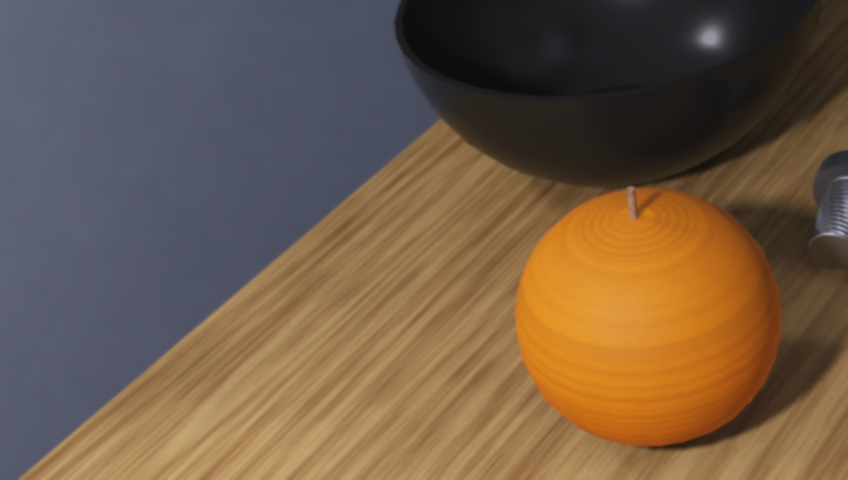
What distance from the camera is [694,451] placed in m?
0.450

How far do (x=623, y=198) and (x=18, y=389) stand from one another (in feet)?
1.954

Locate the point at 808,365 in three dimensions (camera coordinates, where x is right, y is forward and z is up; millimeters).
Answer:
(123, 472, -40)

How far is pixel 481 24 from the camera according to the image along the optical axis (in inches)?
24.71

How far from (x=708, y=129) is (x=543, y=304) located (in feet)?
0.415

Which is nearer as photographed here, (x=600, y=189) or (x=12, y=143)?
(x=600, y=189)

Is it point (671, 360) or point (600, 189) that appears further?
point (600, 189)

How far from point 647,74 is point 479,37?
2.87 inches

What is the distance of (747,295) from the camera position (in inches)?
16.46

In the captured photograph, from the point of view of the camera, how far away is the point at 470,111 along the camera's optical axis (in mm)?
529

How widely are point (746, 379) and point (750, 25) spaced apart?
0.226m

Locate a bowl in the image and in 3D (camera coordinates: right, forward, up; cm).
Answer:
(603,63), at (7.7, 63.6, 7.6)

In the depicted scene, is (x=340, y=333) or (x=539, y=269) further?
(x=340, y=333)

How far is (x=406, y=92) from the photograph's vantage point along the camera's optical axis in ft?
3.863

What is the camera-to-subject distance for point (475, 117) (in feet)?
1.737

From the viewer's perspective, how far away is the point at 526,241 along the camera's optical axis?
0.555 m

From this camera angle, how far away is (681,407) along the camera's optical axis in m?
0.418

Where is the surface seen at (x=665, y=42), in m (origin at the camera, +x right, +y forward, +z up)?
(0.103, 0.631, 0.084)
